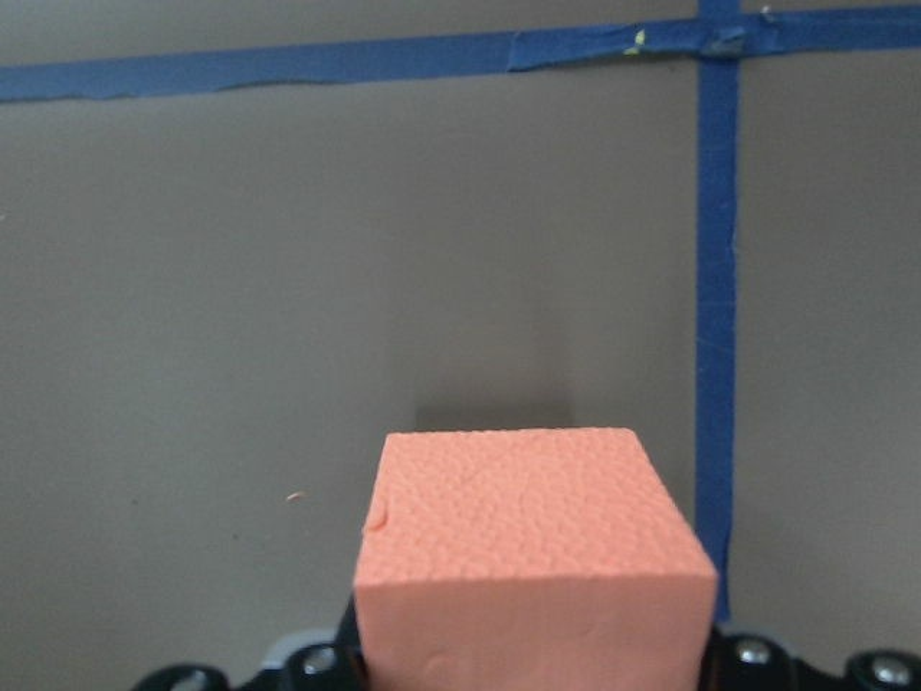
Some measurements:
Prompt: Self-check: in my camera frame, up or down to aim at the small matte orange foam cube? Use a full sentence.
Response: In the wrist camera frame, the gripper points at the small matte orange foam cube by going up.

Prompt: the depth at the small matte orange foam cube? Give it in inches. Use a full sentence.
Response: The estimated depth of the small matte orange foam cube from the camera is 4.2 inches.

